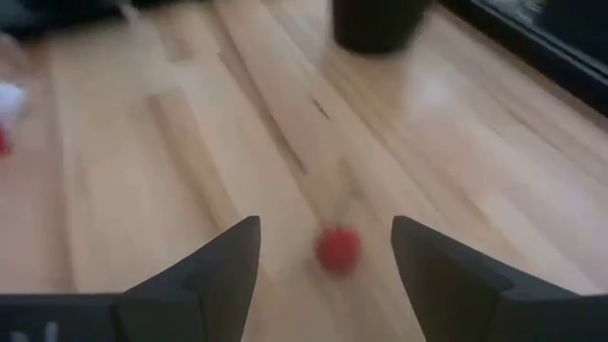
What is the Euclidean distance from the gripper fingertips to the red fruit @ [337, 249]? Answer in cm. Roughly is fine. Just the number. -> 7
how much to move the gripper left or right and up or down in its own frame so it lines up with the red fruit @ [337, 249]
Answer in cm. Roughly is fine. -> right: 1, then down: 4
